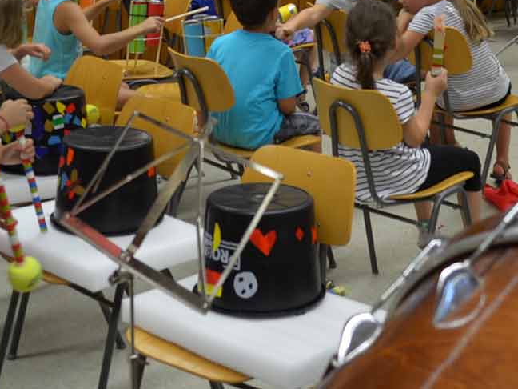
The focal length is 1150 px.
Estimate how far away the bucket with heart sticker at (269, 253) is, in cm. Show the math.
Edge pixels: (265, 182), (265, 317)
Actual size ≈ 28.3 cm
Size in pixels = 317 - 182 = 135 px
Distance = focal length × actual size / size in pixels = 1150 × 28.3 / 135 = 241.1 cm
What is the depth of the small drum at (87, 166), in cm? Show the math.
Edge pixels: (105, 125), (106, 236)
Actual size ≈ 27.5 cm
Size in pixels = √((106 - 105)² + (236 - 125)²) = 111 px
Distance = focal length × actual size / size in pixels = 1150 × 27.5 / 111 = 284.9 cm
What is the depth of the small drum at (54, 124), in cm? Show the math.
Edge pixels: (57, 90), (56, 174)
Actual size ≈ 25.7 cm
Size in pixels = √((57 - 56)² + (174 - 90)²) = 84 px
Distance = focal length × actual size / size in pixels = 1150 × 25.7 / 84 = 351.8 cm
